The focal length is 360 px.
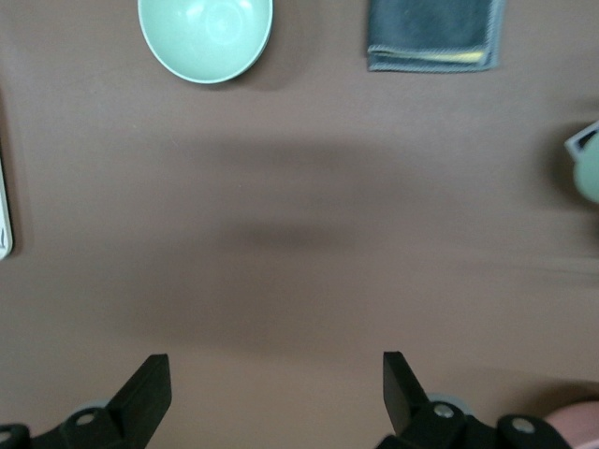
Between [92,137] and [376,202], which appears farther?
[92,137]

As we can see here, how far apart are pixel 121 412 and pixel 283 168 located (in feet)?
1.105

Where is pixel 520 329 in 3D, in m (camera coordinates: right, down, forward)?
(0.254, 0.120, 0.416)

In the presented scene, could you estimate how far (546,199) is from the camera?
0.377 m

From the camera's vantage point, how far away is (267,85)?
403mm

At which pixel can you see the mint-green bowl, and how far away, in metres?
(206, 37), 0.392 metres

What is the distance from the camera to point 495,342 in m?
0.426

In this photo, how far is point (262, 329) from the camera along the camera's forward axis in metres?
0.482

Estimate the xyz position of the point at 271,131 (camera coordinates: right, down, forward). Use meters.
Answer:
(-0.034, -0.108, 0.414)

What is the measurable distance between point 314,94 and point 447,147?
15.5cm

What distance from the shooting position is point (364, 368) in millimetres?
467

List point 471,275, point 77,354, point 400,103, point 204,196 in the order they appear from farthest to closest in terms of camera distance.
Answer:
1. point 77,354
2. point 204,196
3. point 471,275
4. point 400,103

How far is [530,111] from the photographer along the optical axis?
36.0 centimetres

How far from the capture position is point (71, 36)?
0.432 meters

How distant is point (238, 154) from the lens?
1.407 ft

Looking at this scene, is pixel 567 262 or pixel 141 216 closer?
pixel 567 262

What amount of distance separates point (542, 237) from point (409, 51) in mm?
241

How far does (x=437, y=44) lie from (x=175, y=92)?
0.292 m
